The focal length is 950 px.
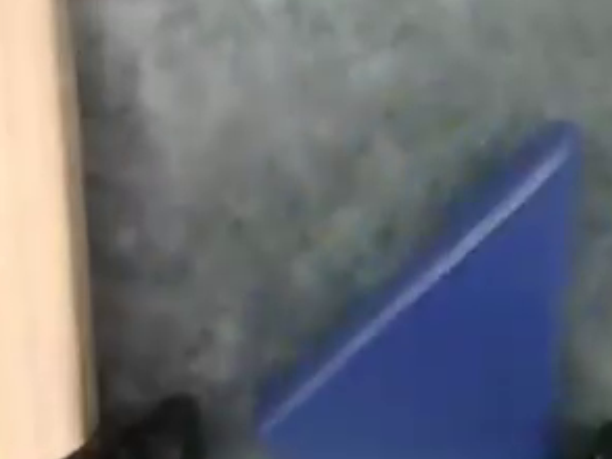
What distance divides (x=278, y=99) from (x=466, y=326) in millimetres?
31

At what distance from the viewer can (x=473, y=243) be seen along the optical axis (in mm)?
97

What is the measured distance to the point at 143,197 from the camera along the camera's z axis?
10.4cm

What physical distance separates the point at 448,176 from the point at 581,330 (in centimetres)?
2.5

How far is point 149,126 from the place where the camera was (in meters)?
0.100

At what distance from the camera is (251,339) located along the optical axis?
111mm

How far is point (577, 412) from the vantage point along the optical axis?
0.115 metres

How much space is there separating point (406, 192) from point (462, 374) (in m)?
0.020

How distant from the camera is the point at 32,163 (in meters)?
0.091

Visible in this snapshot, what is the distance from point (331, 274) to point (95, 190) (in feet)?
0.092

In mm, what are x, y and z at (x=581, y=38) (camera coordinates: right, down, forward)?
(27, -19, 98)

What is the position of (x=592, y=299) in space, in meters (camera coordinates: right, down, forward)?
(0.032, 0.008, 0.109)

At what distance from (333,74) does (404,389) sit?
3.5 cm

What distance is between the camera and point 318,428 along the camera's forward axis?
10.6 centimetres

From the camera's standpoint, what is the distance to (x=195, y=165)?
4.03 inches

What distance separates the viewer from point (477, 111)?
0.100 metres

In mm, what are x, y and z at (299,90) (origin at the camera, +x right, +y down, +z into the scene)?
(-1, -14, 99)

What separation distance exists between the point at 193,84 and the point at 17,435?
0.144 ft
